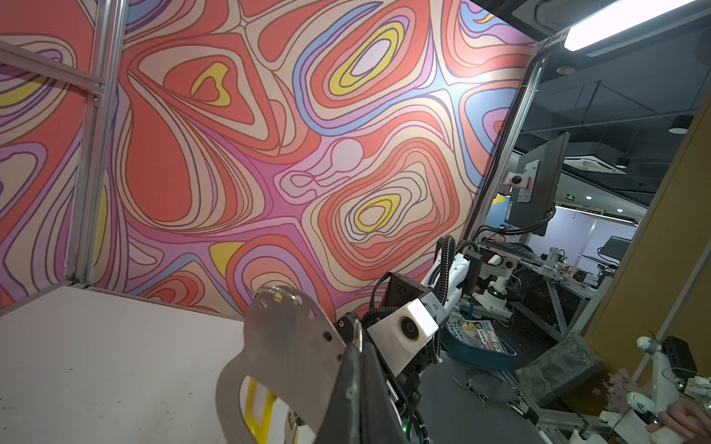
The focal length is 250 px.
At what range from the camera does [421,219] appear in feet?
2.534

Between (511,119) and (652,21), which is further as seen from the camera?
(511,119)

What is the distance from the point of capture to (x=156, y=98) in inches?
23.96

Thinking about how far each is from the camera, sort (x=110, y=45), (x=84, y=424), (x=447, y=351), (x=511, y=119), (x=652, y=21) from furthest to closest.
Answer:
(x=447, y=351) > (x=511, y=119) > (x=110, y=45) > (x=652, y=21) > (x=84, y=424)

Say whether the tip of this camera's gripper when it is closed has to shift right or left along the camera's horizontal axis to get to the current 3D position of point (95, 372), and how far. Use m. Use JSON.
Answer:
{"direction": "left", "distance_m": 0.463}

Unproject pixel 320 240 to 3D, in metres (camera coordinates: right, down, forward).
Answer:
(-0.110, 0.063, 0.737)

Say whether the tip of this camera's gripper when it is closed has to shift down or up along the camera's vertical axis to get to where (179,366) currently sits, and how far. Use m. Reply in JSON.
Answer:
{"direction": "down", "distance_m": 0.228}

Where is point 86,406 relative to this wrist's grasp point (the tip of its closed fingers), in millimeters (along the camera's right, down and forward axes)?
(-424, 225, 295)

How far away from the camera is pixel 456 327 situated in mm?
880

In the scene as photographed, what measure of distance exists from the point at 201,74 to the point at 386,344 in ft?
2.324

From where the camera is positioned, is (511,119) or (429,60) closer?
(429,60)

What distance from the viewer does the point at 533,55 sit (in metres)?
0.709

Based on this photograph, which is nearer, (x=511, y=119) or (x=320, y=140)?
(x=320, y=140)

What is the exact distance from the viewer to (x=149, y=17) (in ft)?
1.896

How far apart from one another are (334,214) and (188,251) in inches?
16.36

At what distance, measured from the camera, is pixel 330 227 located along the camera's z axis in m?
0.733

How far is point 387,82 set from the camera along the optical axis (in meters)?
0.670

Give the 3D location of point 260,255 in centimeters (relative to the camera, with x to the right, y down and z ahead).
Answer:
(-28.3, 10.3, 72.0)

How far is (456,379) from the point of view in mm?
733

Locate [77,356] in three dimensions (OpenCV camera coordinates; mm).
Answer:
(-513, 237, 454)

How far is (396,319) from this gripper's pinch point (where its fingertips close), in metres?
0.146

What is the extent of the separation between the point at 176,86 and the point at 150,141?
14.6 cm

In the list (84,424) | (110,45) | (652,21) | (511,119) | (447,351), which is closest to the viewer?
(84,424)

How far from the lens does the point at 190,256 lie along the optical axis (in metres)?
0.694

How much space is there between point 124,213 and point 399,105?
0.777m

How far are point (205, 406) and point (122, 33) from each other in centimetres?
77.8

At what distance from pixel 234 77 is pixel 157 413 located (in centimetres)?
66.4
